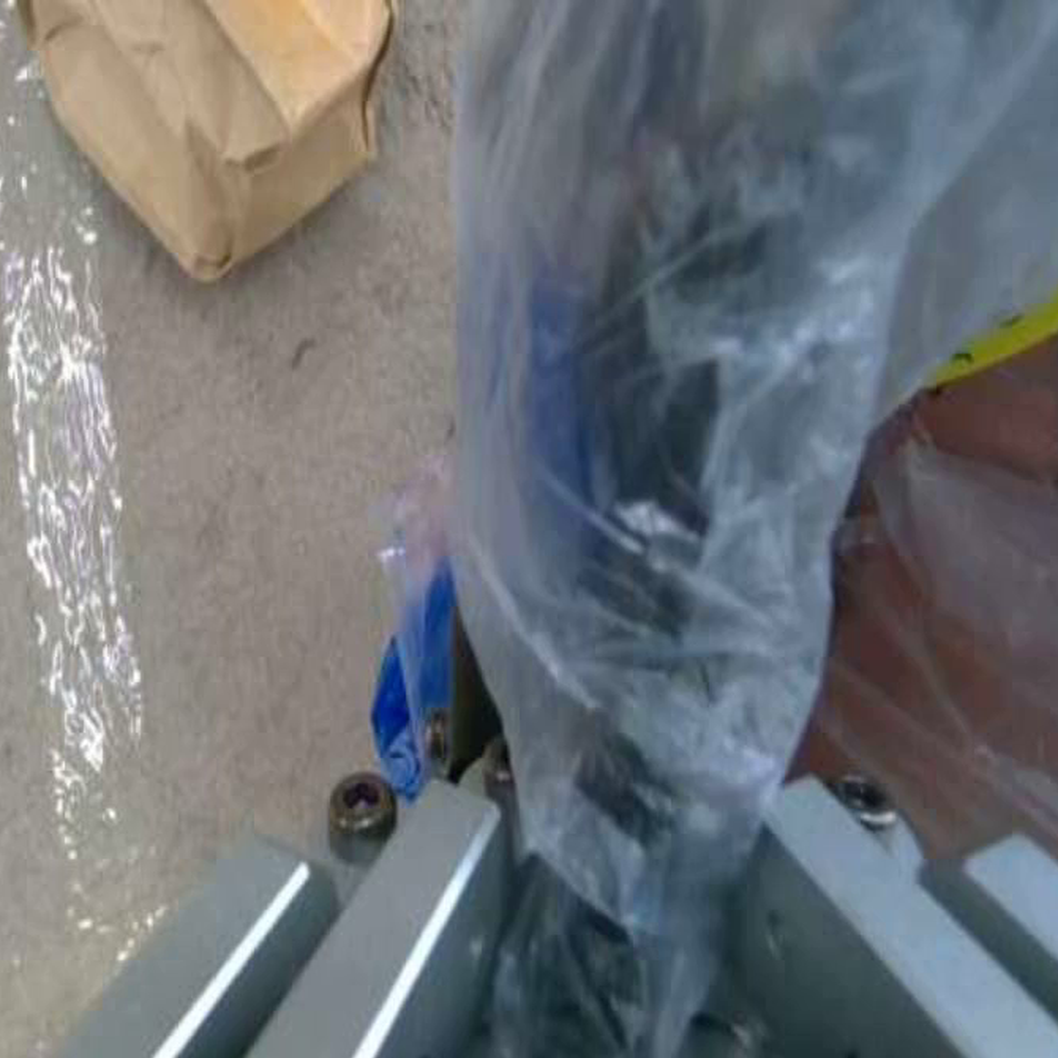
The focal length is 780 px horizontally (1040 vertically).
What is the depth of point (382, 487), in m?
0.384
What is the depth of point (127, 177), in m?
0.331
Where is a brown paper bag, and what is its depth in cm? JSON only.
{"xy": [221, 112], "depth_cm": 29.8}
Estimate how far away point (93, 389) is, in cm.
34.9
